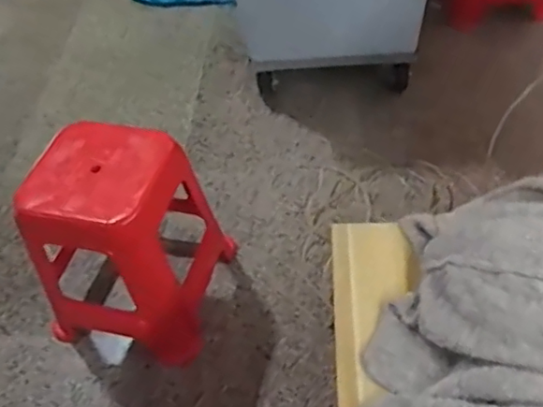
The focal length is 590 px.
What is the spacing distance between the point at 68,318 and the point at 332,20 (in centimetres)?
118.9

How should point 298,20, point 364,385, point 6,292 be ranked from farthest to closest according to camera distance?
point 298,20 > point 6,292 > point 364,385

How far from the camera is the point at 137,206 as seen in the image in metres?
1.337

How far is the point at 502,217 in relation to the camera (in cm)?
82.3

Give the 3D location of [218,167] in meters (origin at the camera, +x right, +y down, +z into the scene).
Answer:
(-0.177, -0.120, 2.003)

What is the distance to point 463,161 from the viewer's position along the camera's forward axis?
7.501 feet

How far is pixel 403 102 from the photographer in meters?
2.267

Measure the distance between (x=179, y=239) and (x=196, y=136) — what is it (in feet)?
1.714

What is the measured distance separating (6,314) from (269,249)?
0.745 metres

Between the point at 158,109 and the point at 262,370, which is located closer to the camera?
the point at 262,370

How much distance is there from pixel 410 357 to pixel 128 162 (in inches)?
33.59

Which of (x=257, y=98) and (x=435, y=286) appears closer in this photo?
(x=435, y=286)

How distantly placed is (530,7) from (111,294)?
186.7 centimetres

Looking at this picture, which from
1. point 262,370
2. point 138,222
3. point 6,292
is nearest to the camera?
point 138,222

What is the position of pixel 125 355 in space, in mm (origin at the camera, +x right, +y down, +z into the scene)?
(-377, 394, 1556)

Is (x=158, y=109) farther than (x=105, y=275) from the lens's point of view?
Yes

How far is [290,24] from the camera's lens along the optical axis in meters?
1.919

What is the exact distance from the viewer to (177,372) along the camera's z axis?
5.009ft

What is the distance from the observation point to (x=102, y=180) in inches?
52.71

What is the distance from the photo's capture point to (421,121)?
227.8 cm

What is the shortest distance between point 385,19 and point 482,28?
23.73 inches

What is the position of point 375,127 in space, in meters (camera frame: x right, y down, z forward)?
(0.391, -0.284, 2.204)

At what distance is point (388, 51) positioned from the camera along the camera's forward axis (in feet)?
6.495
